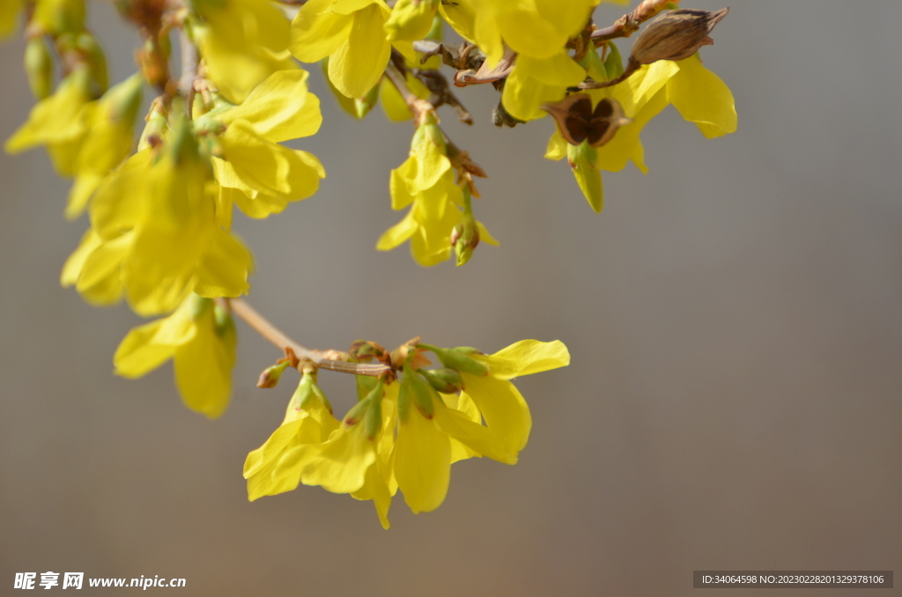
The dried seed pod at 676,35 lies at roughly 0.097 meters from the camera.
From the lens, the drooping yellow flower at 159,232 is about 0.083 meters away.
Seen from the camera, the flower cluster at 404,426 lies at a depth of 0.115 meters.
The surface at 66,104 is at a depth of 0.078 meters.
The scene depth at the surface at 541,35 is 0.090 meters.
The actual distance between the surface at 541,35 and the flower cluster at 404,426 is close to 0.068 meters.
From the drooping yellow flower at 159,232 to the dried seed pod at 676,35 it is 0.079 meters.
The photo places the surface at 349,464 at a depth of 0.109 meters.
